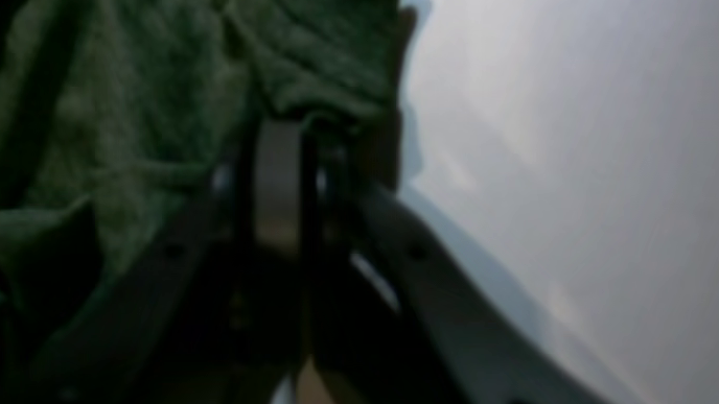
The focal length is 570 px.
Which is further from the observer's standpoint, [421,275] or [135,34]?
[135,34]

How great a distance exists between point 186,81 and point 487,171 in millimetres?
74

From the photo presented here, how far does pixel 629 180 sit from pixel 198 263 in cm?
7.1

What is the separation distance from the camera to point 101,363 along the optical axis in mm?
60

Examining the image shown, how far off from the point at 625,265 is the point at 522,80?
37 mm

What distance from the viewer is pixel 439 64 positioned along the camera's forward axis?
11.7cm

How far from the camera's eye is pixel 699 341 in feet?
0.308

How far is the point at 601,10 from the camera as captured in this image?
0.343ft

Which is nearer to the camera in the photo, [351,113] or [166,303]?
[166,303]

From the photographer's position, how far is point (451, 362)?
6.4 cm

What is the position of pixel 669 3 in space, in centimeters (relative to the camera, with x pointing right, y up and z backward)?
(5.1, 3.3, -10.0)

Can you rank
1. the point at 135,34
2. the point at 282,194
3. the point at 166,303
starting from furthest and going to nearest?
the point at 135,34 > the point at 282,194 > the point at 166,303

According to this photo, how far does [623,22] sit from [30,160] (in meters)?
0.165

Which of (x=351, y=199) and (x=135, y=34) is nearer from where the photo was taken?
(x=351, y=199)

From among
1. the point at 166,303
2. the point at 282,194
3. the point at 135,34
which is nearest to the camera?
the point at 166,303

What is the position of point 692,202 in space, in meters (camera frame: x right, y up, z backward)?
(0.051, 0.000, -0.095)

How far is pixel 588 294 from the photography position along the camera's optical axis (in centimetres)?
10.1

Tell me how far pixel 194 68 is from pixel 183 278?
0.074 m

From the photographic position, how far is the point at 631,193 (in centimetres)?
10.0

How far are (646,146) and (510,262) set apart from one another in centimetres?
2.9

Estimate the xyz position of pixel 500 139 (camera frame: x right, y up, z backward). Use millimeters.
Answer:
(26, 12, -110)

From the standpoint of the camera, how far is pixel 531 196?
0.107m

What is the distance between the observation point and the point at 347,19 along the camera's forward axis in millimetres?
115
